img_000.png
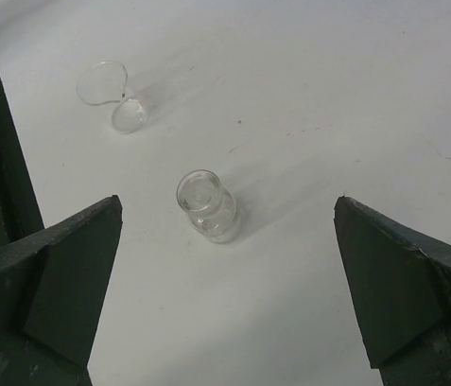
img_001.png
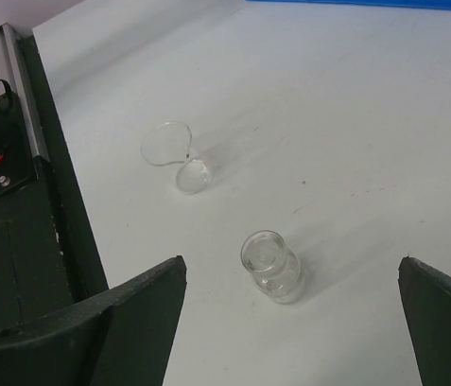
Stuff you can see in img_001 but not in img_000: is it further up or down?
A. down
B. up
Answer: B
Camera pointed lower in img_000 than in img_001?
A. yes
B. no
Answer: A
